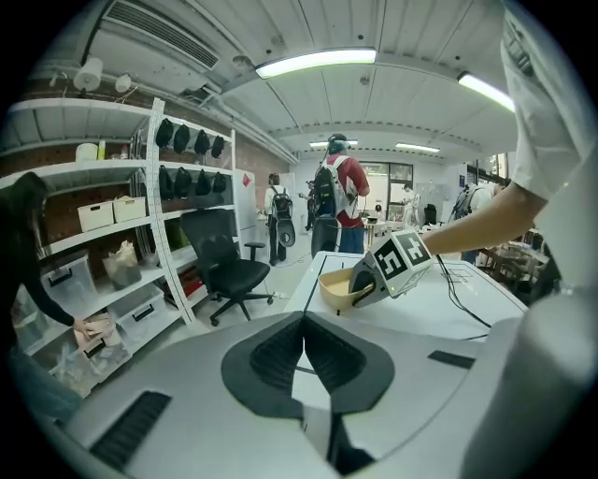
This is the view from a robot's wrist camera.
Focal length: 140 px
Given the point at (284, 185) and the office chair located at (224, 266), the farther one from the lens is the point at (284, 185).
The distance between the lens and the point at (311, 127) is 9 feet.
Relative to the camera, the point at (184, 208) is deeper than the point at (423, 305) by 3 feet.
